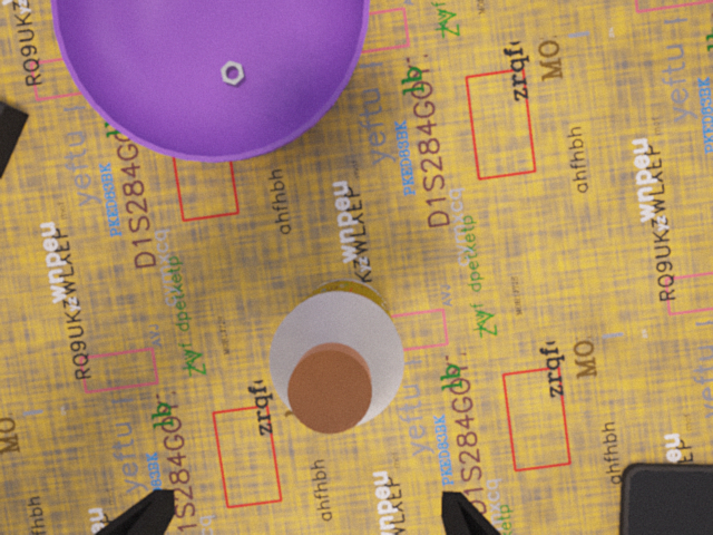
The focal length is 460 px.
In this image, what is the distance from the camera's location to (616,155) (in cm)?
29.4

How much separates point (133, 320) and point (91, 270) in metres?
0.04

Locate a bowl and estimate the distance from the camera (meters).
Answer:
(185, 56), 0.291 meters

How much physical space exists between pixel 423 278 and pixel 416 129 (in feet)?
0.31

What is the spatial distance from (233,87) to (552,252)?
0.23m

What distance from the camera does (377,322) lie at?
0.646ft

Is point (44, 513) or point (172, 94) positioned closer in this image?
point (172, 94)

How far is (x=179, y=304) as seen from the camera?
0.30 m

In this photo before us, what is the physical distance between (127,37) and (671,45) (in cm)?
33.8

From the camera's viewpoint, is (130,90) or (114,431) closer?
(130,90)

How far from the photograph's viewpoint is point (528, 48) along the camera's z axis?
0.29 m

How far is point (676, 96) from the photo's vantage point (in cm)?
29.2

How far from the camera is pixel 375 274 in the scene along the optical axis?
300mm

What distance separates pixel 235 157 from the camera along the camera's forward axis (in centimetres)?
25.1

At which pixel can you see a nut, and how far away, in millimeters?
(228, 69), 287 millimeters

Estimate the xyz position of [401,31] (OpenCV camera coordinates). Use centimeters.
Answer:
(2.9, -14.9, 29.2)

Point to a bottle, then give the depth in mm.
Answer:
(334,365), 162 mm

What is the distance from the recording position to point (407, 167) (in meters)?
0.30

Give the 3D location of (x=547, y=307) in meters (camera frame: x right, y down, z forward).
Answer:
(0.124, 0.026, 0.299)
